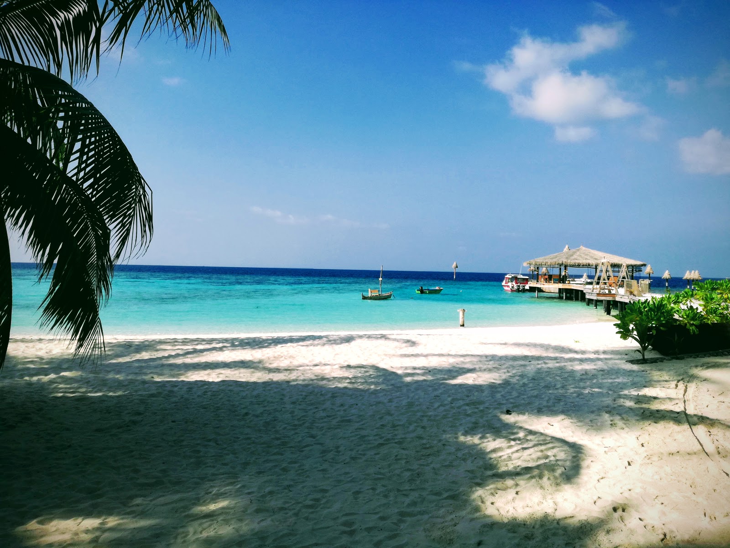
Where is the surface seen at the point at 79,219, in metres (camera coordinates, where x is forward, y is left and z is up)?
(3.61, 2.57, 0.49)

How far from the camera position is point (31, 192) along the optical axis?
3367mm

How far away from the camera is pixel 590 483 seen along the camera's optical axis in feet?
11.1

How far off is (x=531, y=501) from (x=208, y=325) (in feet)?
53.7

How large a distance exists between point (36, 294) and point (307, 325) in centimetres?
2789

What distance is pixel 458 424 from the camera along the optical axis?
4.84 m

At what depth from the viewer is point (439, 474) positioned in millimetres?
3635

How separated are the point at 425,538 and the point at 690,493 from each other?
2.19 m

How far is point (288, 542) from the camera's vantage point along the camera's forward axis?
2.69m

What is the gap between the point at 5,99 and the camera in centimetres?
363

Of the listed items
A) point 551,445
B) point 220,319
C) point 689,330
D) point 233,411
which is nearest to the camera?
point 551,445

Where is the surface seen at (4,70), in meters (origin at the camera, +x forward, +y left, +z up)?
(3.62, 3.26, 1.84)

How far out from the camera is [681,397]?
535 cm

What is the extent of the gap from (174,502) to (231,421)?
1884mm

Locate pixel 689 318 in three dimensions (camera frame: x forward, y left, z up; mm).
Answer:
(7566, -6115, -839)

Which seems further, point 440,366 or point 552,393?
point 440,366

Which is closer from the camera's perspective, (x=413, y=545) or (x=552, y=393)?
(x=413, y=545)

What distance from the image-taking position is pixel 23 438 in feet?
14.0

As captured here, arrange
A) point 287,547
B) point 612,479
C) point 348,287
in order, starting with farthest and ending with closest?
point 348,287 > point 612,479 > point 287,547

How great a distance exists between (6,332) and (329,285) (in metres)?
56.5

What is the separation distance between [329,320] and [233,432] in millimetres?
15046

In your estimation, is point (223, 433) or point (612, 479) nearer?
point (612, 479)

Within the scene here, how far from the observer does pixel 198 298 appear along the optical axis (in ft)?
105
